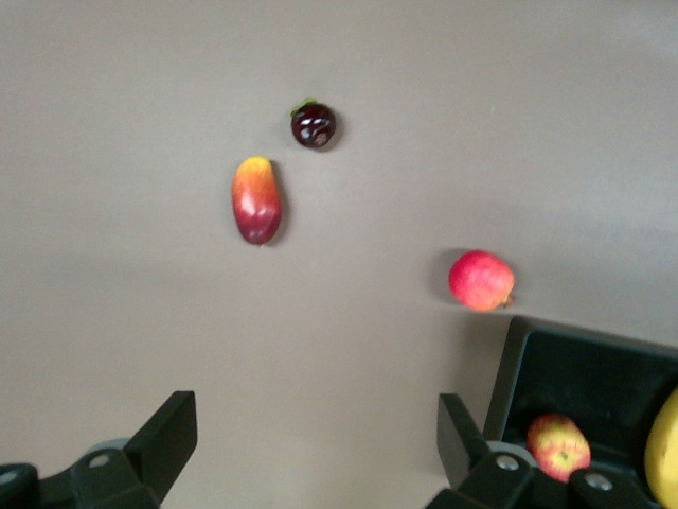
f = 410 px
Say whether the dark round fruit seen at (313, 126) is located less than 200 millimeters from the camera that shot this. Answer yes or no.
no
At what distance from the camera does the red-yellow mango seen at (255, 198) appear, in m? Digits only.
0.550
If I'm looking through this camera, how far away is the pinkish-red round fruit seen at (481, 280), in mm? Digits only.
494
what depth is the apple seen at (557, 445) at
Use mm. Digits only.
499
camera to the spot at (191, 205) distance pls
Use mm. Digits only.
625
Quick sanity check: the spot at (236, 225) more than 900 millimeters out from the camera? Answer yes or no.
no
